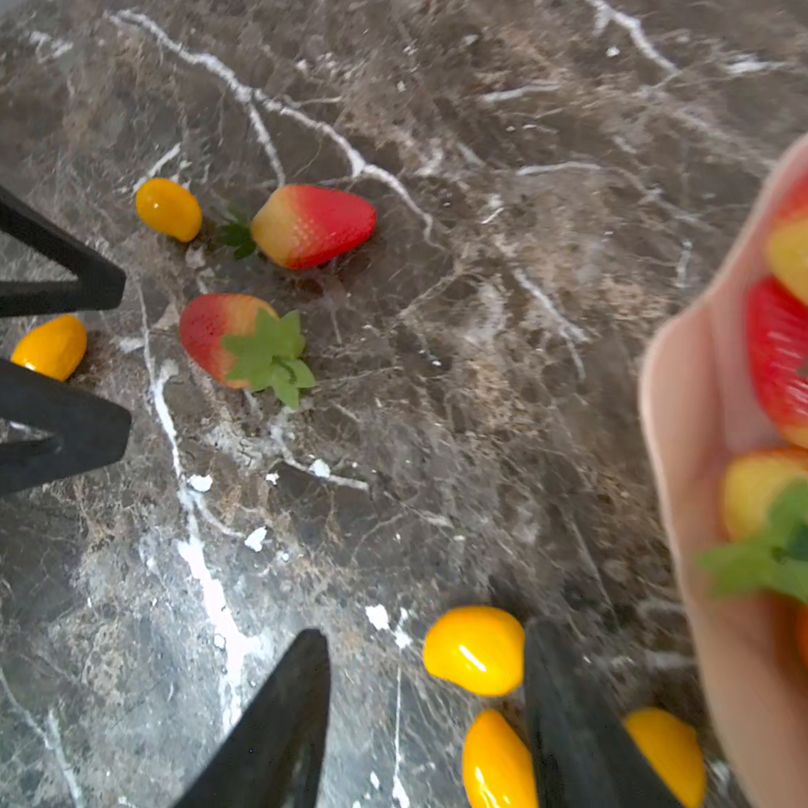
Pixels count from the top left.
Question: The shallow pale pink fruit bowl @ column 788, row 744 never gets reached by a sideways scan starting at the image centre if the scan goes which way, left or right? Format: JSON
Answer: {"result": "left"}

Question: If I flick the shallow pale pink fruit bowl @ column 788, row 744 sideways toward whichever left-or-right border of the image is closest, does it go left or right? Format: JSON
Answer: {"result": "right"}

